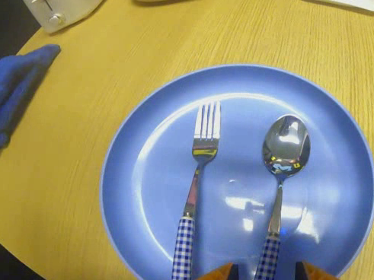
Question: Tell me by how much the spot at pixel column 103, row 51 is farther from the camera than the round blue plate at column 143, row 190. Give it in inches. Just the number.
Answer: 5.3

Question: depth from camera for the spot at pixel column 267, row 275
Give it in inches. Just the number.
Answer: 4.9

Question: Find the depth of the spot at pixel column 334, row 8. Give it in inches. Just the number.
Answer: 10.3

Question: what is distance of the spot at pixel column 306, row 126 to the camera
Give it in inches. Just the number.
Answer: 7.1

Question: Distance of the spot at pixel column 266, row 93 from camera < 13 inches? Write 1 for yes and 0 for no.
Answer: 1

Question: If I'm looking through this camera, how far away is the spot at pixel column 148, row 144? Give it in inches. Just the number.
Answer: 8.2

Question: What's the as-the-crow-flies distance from the round blue plate at column 143, row 190 to the spot at pixel column 266, row 93? Give it in inches. Just the number.
Answer: 5.3

Question: So how far away from us is the spot at pixel column 151, row 102 in this picture? Give it in inches. Just the number.
Answer: 8.2

